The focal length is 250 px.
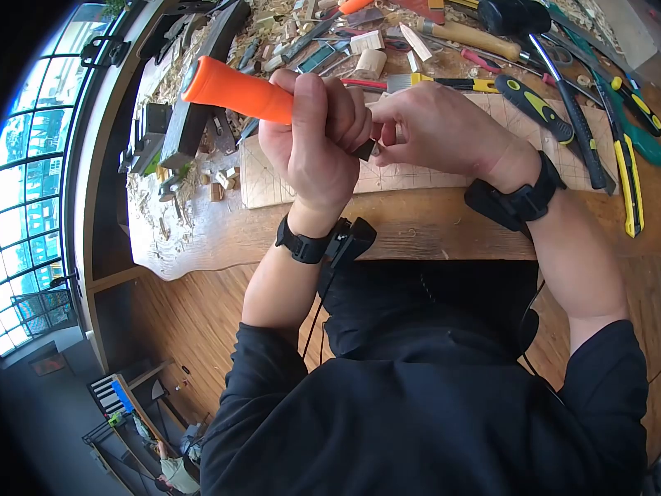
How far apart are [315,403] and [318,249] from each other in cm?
16.6

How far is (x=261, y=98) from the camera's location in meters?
0.124

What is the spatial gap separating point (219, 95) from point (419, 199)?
0.785ft

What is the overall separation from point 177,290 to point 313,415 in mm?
2341

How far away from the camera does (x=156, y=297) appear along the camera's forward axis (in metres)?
2.438

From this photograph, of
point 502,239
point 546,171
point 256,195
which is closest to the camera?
point 546,171

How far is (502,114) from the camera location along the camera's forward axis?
0.208 meters

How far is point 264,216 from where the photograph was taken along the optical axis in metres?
0.386

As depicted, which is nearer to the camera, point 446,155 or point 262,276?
point 446,155

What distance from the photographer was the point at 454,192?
261mm

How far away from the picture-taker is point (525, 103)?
0.586 ft

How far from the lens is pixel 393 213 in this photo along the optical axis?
29.9cm

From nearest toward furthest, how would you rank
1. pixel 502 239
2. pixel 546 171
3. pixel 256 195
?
pixel 546 171 → pixel 502 239 → pixel 256 195

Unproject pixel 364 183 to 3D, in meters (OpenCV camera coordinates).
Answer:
(0.040, -0.079, 0.297)

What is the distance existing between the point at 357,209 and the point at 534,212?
0.207 meters

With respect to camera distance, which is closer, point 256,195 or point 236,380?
point 236,380

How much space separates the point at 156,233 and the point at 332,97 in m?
0.633

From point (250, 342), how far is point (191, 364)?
114.29 inches

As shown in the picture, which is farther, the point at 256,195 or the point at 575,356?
the point at 256,195

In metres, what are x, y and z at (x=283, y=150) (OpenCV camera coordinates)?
(-0.035, -0.068, 0.166)

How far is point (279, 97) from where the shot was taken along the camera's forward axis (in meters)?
0.129

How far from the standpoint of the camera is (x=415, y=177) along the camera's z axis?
0.879 feet

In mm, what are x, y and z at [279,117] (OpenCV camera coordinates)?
(-33, -79, 138)
